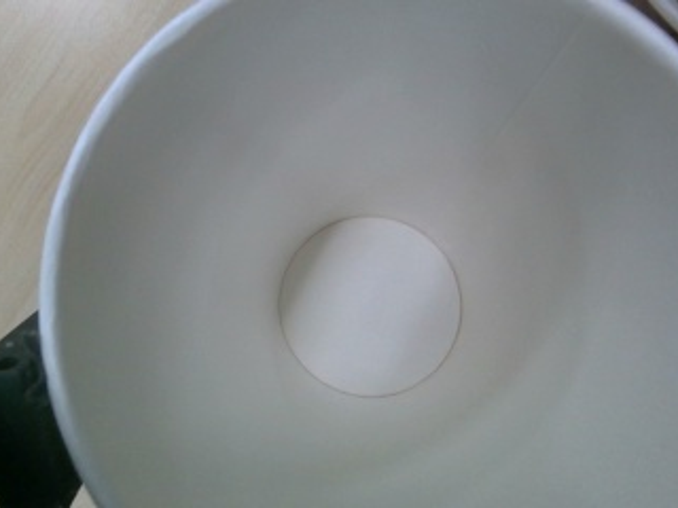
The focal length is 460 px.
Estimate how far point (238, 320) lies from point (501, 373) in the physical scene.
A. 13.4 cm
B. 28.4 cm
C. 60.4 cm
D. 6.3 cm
D
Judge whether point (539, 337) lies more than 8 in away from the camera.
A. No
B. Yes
A
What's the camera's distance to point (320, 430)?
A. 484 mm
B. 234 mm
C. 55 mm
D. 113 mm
D
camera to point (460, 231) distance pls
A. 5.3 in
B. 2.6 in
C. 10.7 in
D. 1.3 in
A
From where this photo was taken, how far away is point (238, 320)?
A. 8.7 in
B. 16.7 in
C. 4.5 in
C
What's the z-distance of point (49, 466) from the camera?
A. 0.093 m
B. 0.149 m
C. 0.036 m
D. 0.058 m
D
